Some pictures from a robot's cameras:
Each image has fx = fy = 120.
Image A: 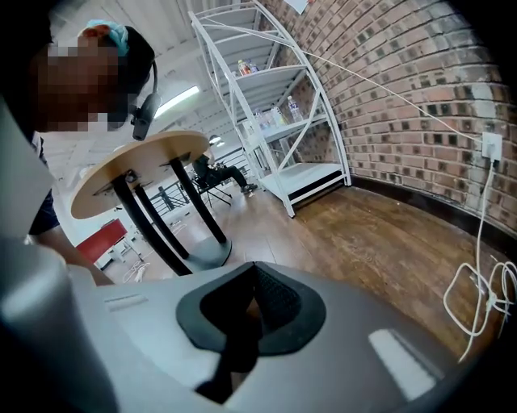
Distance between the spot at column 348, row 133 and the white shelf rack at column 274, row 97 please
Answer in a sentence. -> As the crow flies, the spot at column 348, row 133 to the white shelf rack at column 274, row 97 is 0.773 m.
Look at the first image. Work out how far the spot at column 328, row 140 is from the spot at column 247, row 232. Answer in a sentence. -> Taking depth into account, the spot at column 328, row 140 and the spot at column 247, row 232 are 0.956 m apart.
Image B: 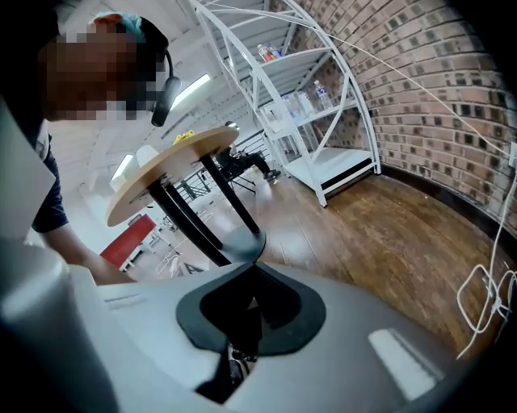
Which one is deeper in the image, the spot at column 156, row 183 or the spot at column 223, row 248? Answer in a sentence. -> In this photo, of the spot at column 223, row 248 and the spot at column 156, row 183, the more distant one is the spot at column 223, row 248.
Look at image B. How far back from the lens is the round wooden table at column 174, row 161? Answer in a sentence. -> The round wooden table at column 174, row 161 is at a depth of 0.352 m.
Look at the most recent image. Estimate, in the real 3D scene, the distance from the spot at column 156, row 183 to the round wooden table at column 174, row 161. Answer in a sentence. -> From the spot at column 156, row 183 to the round wooden table at column 174, row 161 it is 0.149 m.
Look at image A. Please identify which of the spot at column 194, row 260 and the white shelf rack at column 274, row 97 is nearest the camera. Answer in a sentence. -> Of the two, the spot at column 194, row 260 and the white shelf rack at column 274, row 97, the one nearest the camera is the spot at column 194, row 260.
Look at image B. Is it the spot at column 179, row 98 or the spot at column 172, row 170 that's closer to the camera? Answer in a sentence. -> Of the spot at column 179, row 98 and the spot at column 172, row 170, the shallower in depth is the spot at column 172, row 170.
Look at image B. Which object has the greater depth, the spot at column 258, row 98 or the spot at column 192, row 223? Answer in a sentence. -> Comparing how far the spot at column 258, row 98 and the spot at column 192, row 223 are from the camera, the farther is the spot at column 258, row 98.
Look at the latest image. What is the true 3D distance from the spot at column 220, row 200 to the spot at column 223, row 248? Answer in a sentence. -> In the real scene, the spot at column 220, row 200 and the spot at column 223, row 248 are separated by 1.377 m, point to point.
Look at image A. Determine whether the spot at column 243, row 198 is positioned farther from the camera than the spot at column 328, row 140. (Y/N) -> Y.
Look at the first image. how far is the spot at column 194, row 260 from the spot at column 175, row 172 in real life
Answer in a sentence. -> The Euclidean distance from the spot at column 175, row 172 to the spot at column 194, row 260 measures 0.621 m.
